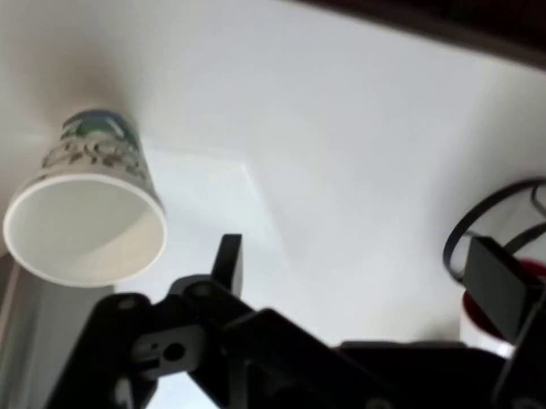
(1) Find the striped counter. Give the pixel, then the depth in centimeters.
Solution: no striped counter visible
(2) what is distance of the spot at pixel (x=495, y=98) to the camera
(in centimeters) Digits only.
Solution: 42.2
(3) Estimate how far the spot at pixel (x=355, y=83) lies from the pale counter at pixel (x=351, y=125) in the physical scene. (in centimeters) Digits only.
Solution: 4.3
